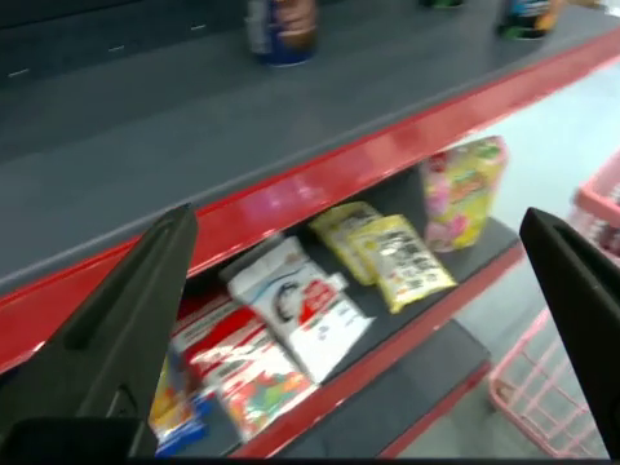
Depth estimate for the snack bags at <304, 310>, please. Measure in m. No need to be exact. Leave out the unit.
0.67

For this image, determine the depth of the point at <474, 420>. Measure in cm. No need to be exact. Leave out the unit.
106

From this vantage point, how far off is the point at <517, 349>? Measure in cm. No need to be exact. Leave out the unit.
98

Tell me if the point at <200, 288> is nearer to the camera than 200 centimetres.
yes

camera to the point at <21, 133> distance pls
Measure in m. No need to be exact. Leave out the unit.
0.38

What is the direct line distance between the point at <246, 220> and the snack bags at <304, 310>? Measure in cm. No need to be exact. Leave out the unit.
39

